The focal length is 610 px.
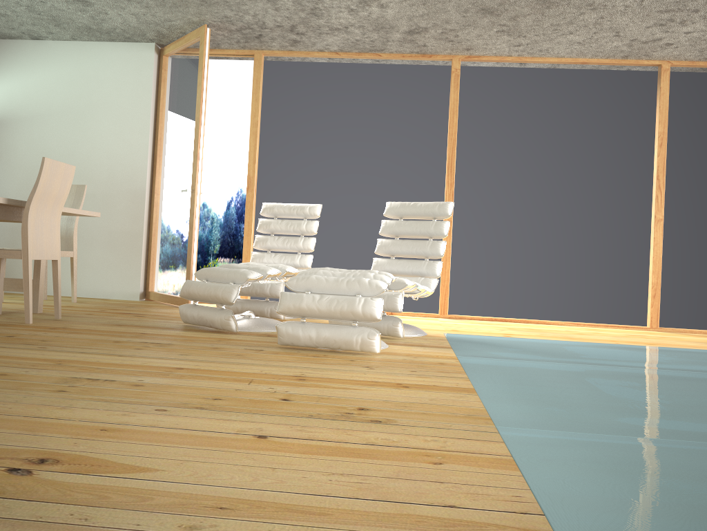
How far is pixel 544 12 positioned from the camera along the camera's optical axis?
4.65 m

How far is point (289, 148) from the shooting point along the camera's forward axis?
19.2ft

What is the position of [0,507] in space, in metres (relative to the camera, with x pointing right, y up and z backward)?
(-0.65, -0.48, -1.13)

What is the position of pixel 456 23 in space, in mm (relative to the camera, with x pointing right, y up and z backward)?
(832, 1810, -4968)

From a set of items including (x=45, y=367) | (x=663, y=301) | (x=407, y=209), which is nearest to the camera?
(x=45, y=367)

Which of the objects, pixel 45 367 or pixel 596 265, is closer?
pixel 45 367

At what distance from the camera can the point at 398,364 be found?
2951mm

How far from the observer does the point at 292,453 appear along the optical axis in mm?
1533

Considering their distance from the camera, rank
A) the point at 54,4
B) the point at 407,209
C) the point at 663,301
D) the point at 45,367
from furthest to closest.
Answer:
the point at 663,301 > the point at 54,4 > the point at 407,209 > the point at 45,367

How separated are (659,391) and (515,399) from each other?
774 mm

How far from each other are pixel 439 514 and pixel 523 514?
175mm

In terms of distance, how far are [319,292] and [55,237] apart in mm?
1918

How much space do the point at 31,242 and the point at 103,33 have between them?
2.73 meters

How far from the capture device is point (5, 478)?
1268 millimetres

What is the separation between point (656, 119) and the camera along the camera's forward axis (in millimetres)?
5565

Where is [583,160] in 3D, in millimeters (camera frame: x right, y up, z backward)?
(2111, 797, -5610)

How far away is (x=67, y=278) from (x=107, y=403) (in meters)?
4.37

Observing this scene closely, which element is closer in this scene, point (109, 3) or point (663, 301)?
point (109, 3)

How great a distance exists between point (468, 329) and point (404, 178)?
166cm

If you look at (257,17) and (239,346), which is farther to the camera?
(257,17)

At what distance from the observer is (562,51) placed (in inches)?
215

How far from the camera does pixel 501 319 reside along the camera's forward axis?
5.61 metres

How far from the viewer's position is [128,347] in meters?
3.03
